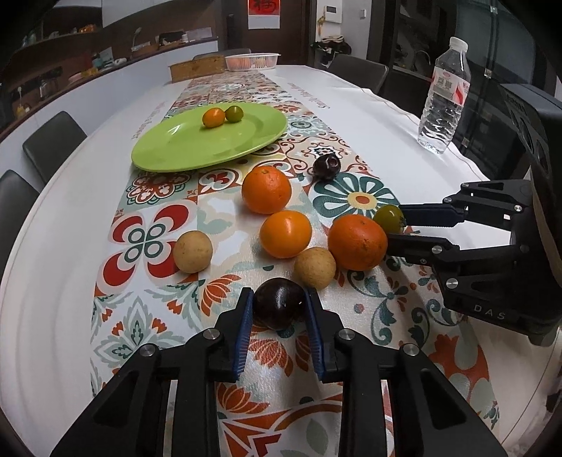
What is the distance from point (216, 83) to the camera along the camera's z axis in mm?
568

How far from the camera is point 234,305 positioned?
129 mm

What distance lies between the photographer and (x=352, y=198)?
0.629ft

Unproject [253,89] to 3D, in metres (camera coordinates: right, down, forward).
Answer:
(-0.065, -0.388, 0.463)

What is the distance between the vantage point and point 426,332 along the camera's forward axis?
113 millimetres

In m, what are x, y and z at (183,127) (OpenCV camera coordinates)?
(-0.153, -0.179, 0.290)

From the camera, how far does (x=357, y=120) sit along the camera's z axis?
1.077 feet

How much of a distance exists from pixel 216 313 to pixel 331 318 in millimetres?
72

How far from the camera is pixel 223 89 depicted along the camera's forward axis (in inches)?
19.28

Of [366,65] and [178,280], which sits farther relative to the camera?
[366,65]

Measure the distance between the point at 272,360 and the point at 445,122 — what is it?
1.289 feet

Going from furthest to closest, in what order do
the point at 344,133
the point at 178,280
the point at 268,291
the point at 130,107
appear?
the point at 130,107 → the point at 344,133 → the point at 178,280 → the point at 268,291

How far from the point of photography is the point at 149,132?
262mm

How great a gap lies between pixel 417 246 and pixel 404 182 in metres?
0.13

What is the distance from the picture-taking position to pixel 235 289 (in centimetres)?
13.6

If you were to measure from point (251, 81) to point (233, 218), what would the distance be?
1.987 feet

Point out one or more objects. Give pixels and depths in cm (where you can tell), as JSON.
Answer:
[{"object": "wooden box", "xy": [196, 66], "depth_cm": 69.2}, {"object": "small orange fruit", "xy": [214, 116], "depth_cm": 26.9}, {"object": "plastic tray", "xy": [252, 60], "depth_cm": 72.3}, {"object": "water bottle", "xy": [443, 96]}, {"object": "green plate", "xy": [196, 144], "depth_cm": 25.2}, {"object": "dark purple fruit", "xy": [279, 302], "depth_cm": 10.8}]

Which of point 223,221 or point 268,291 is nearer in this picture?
point 268,291
